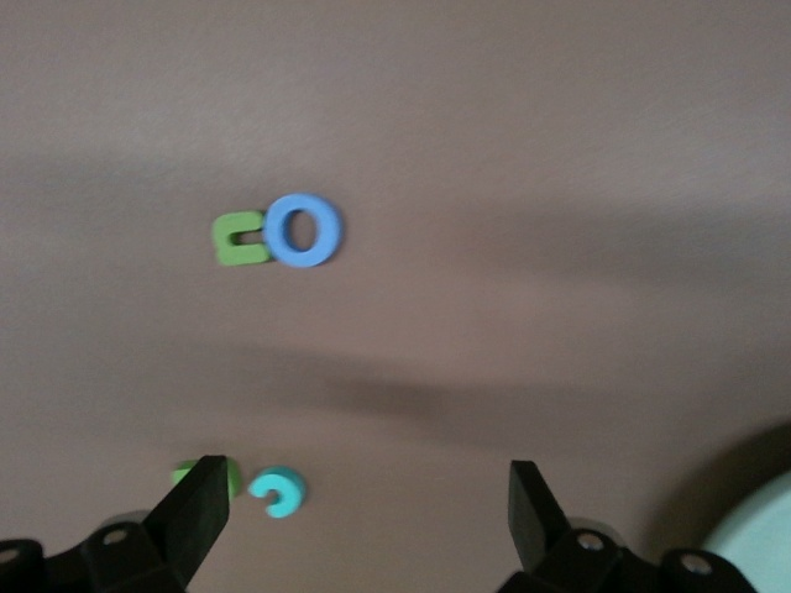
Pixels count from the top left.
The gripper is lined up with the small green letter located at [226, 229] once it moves 7 centimeters left and 9 centimeters up.
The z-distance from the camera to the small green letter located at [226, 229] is 21 centimeters.
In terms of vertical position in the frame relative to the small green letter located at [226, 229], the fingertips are further down.
